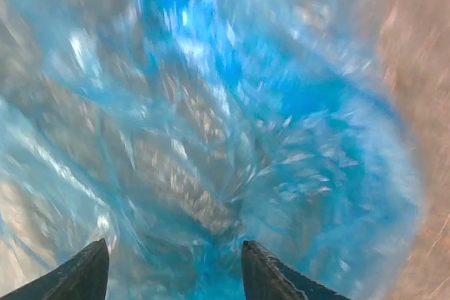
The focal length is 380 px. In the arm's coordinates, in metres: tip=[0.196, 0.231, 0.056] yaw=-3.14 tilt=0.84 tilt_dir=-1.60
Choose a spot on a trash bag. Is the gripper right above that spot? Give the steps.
Trash bag: at (170, 124)
Spot straight below the gripper: (171, 233)
Error right in the picture ≈ 0.000 m
Error up in the picture ≈ 0.056 m
Picture right, in the arm's axes = (cos(yaw), sin(yaw)) = (cos(-3.14), sin(-3.14)) = (-1.000, -0.002)
Picture up, in the arm's axes = (-sin(yaw), cos(yaw)) = (0.002, -1.000)
Move = error right × picture right + error up × picture up = 0.000 × (-1.000, -0.002) + 0.056 × (0.002, -1.000) = (0.000, -0.056) m
Goal = tip + move = (0.196, 0.231) + (0.000, -0.056) = (0.196, 0.175) m
Length of the move = √(0.000² + (-0.056)²) = 0.056 m
Lined up (within 0.02 m)? 0.056 ≥ 0.02, so no
